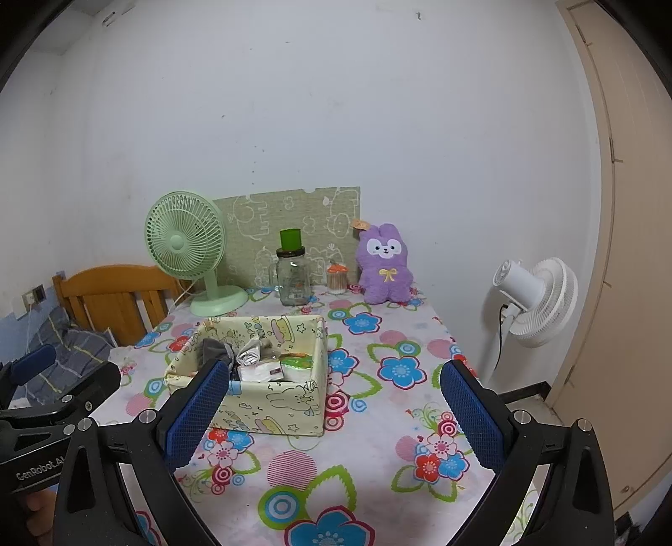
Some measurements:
Which is the closer of the two, the pale yellow cartoon-print fabric box seen at column 278, row 406 or the purple plush bunny seen at column 386, row 277?
Answer:
The pale yellow cartoon-print fabric box, by the look of it.
the purple plush bunny seen at column 386, row 277 how wide
Answer:
About 117 millimetres across.
